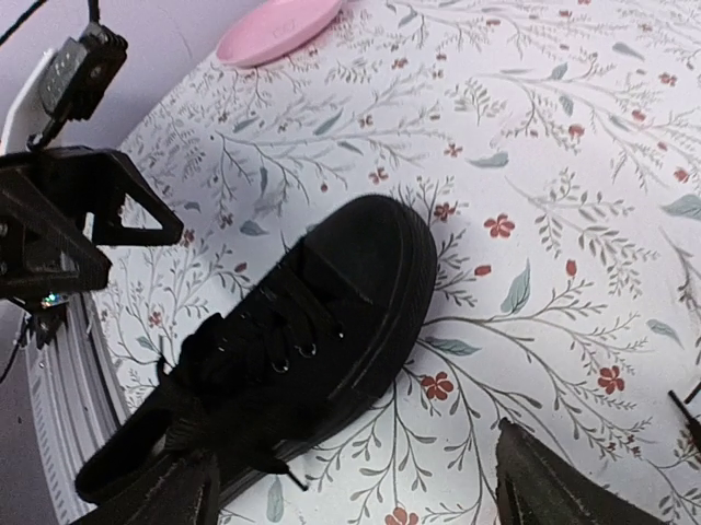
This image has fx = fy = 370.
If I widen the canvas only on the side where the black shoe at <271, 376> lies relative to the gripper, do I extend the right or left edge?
Left.

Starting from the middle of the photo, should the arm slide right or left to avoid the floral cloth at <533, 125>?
Left.

